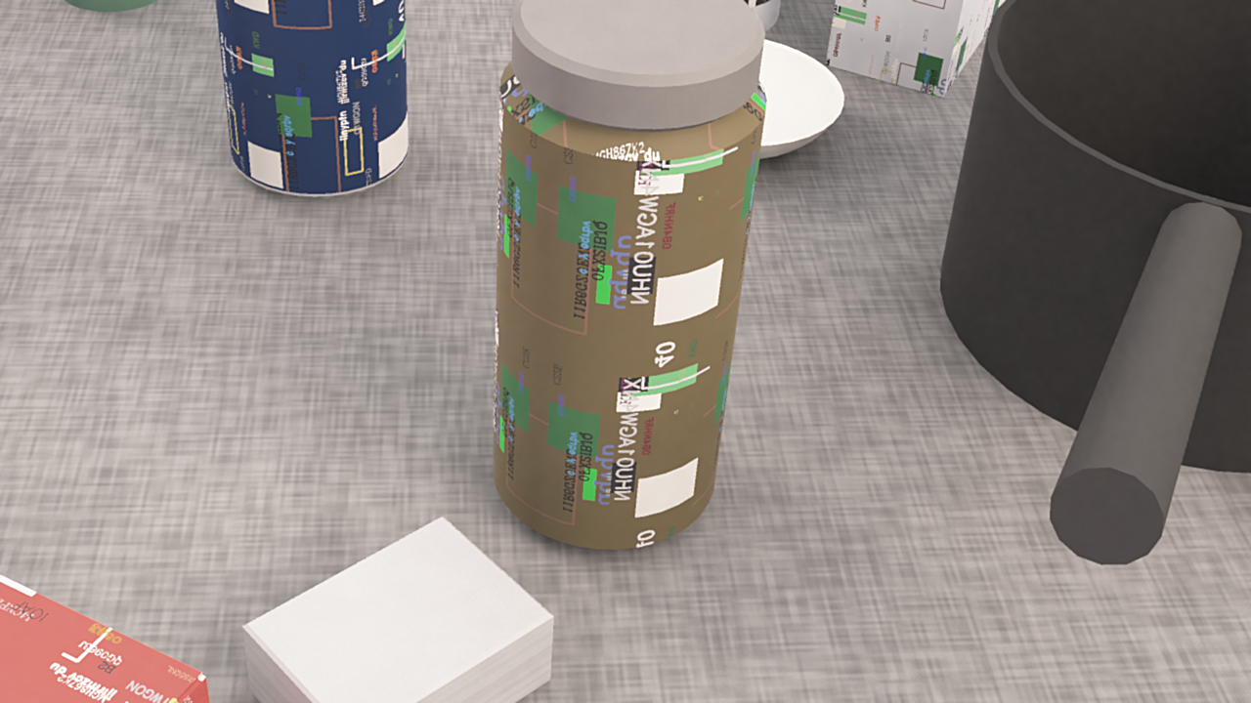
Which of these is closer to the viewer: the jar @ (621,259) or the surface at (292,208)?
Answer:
Closer: the jar @ (621,259)
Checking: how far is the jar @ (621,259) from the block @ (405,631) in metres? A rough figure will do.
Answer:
My estimate is 0.11 m.
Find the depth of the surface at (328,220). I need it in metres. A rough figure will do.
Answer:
I'd say 0.58 m.
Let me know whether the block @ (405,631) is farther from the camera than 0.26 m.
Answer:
Yes.
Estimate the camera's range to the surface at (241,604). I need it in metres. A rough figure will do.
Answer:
The surface at (241,604) sits about 0.43 m away.
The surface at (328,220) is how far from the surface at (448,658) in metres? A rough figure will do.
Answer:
About 0.23 m.
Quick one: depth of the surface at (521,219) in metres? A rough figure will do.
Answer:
Its depth is about 0.39 m.
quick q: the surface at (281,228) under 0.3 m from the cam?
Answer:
No.
